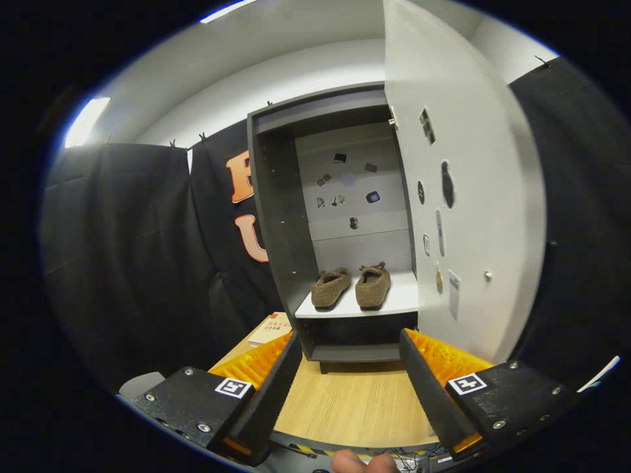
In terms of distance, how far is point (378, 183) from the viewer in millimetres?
682

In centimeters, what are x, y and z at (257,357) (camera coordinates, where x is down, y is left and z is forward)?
(8.0, 3.8, 10.5)

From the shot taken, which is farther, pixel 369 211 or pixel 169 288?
pixel 169 288

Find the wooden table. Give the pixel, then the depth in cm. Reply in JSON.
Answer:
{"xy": [352, 401], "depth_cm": 42.6}

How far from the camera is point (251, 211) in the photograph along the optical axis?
961mm

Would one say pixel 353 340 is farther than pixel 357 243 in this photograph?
No

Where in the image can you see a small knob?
(488, 275)

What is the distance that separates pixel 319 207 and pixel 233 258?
0.585 meters

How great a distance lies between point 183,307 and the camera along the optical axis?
0.930m

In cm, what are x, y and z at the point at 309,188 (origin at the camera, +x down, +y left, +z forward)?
(-19.7, 2.4, 75.3)

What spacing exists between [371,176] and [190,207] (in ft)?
3.140

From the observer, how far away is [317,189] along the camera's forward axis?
74.7 cm

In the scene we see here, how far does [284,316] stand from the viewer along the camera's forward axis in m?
0.840

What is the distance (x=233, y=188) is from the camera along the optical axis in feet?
3.177

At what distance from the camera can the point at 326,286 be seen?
522mm

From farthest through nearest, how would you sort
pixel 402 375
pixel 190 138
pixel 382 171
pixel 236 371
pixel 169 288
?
1. pixel 190 138
2. pixel 169 288
3. pixel 382 171
4. pixel 402 375
5. pixel 236 371

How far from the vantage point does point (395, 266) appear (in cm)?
71.4

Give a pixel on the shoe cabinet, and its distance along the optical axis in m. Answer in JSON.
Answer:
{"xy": [273, 217], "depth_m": 0.556}

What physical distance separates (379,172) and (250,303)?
0.969 metres

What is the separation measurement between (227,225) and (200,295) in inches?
18.24
